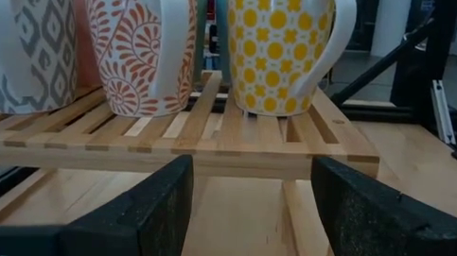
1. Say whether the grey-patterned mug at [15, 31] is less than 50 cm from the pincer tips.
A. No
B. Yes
B
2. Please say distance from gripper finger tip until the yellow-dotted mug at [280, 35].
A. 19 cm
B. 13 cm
B
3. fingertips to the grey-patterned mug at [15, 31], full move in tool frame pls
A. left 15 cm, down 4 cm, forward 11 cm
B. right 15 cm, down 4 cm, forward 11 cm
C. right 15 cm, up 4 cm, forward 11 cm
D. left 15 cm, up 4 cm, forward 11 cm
D
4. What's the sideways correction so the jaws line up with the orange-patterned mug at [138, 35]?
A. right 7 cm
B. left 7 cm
B
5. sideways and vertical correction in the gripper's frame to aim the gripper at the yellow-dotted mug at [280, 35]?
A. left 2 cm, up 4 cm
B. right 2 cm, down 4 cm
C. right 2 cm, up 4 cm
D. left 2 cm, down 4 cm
C
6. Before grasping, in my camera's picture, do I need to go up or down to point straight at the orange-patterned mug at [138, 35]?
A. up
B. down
A
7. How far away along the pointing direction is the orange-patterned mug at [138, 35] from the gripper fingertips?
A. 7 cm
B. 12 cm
B
